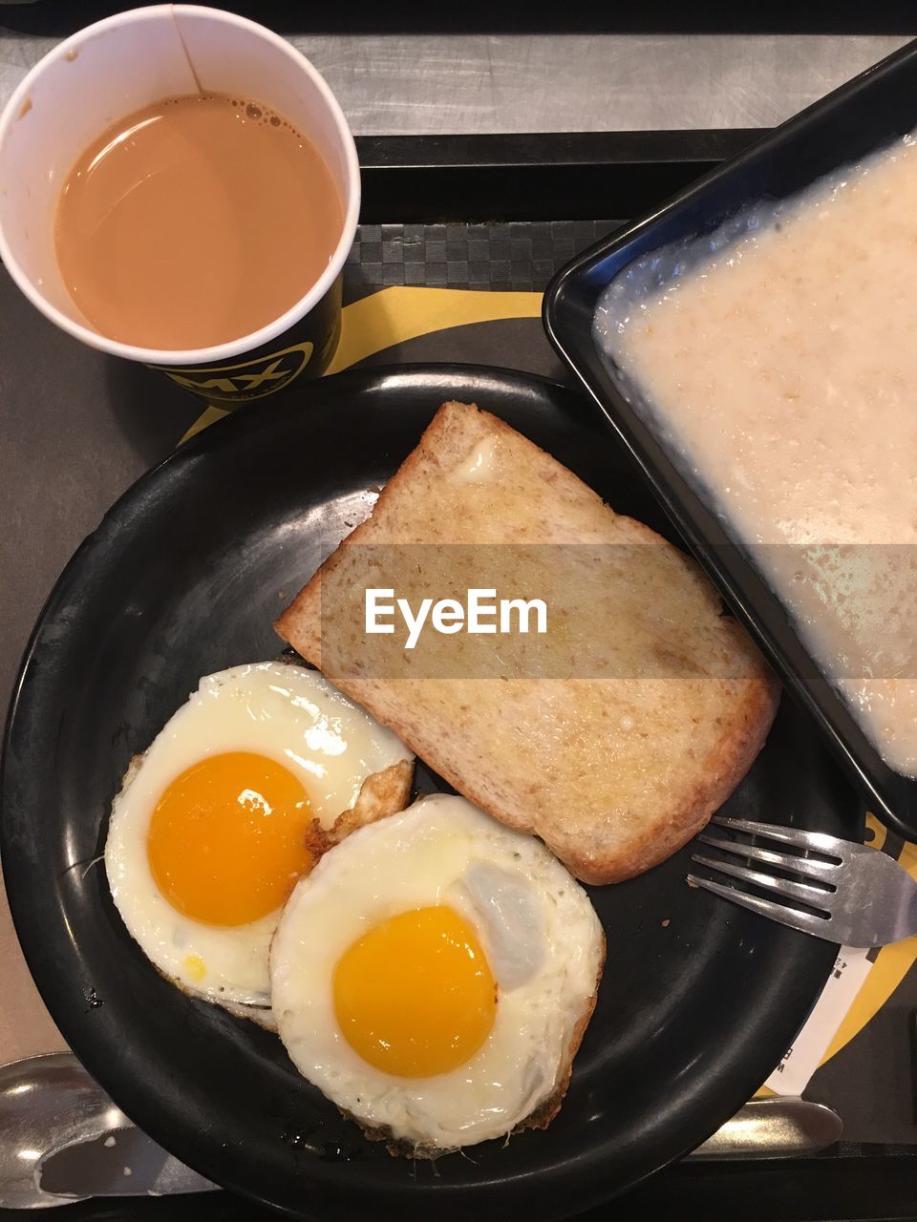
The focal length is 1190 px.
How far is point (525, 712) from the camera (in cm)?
30.2
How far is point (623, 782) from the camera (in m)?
0.299
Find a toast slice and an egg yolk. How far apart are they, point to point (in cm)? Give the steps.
Toast slice: pixel (551, 723), depth ~ 30.1 cm
Egg yolk: pixel (230, 838), depth ~ 29.8 cm
Offset in the image plane ~ 8.6 cm
Depth offset = 30.1 - 29.8 = 0.3 cm
Total distance = sqrt(offset in the image plane**2 + depth offset**2) = sqrt(8.6**2 + 0.3**2) = 8.6 cm
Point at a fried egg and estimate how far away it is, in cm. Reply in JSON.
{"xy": [437, 976], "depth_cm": 29.1}
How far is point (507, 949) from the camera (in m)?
0.296
